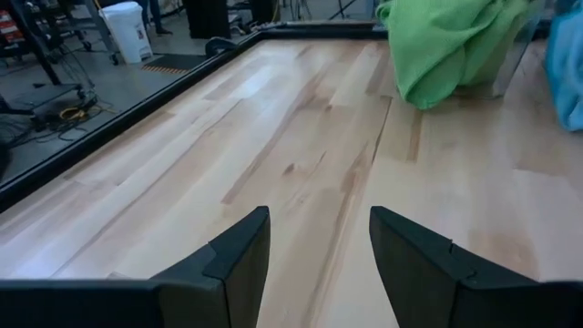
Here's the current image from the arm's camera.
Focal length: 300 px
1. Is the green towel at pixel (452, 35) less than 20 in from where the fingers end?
yes
